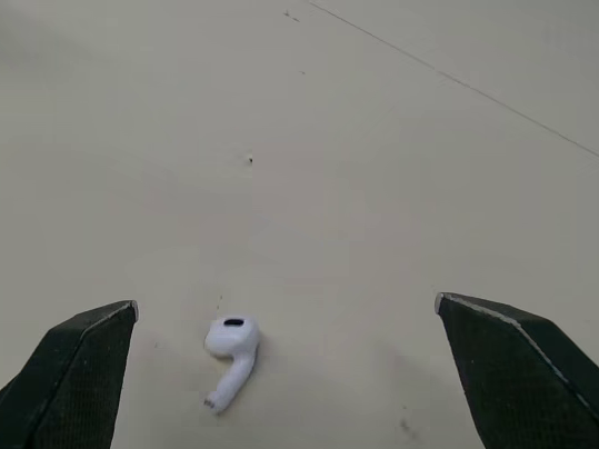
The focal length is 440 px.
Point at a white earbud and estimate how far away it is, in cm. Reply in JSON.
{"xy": [233, 336], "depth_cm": 13.7}
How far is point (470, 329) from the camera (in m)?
0.088
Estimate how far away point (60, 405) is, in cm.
6.3
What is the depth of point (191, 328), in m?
0.144
